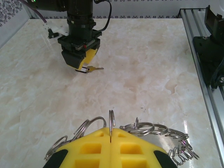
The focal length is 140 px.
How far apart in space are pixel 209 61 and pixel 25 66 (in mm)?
570

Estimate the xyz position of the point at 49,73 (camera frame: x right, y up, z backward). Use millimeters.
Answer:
(-196, 33, -431)

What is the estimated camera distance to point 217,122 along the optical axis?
29.7cm

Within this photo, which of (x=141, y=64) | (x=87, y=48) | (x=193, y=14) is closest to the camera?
(x=87, y=48)

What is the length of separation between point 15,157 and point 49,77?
8.68 inches

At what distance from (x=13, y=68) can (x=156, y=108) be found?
0.47 m

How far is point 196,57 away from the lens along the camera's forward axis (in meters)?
0.42

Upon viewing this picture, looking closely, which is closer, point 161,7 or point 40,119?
point 40,119

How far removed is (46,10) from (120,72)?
1.888 ft

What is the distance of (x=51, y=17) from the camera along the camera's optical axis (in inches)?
28.24

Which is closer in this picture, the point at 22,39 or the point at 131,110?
the point at 131,110

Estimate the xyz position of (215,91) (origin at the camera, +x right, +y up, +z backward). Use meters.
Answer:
(0.256, -0.018, -0.344)

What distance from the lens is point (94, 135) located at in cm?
7.9

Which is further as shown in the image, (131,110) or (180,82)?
(180,82)

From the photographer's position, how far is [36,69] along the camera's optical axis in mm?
449

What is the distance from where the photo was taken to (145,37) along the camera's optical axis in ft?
1.64

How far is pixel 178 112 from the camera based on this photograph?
31.8 centimetres

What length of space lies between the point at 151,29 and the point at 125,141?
21.06 inches

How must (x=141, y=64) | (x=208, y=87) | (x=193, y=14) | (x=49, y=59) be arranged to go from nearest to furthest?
(x=208, y=87) → (x=141, y=64) → (x=49, y=59) → (x=193, y=14)

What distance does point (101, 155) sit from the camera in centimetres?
6.0

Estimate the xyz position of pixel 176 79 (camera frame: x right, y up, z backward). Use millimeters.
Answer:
(173, 12, -375)

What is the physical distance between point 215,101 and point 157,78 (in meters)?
0.14

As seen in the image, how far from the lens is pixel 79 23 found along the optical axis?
0.959 ft
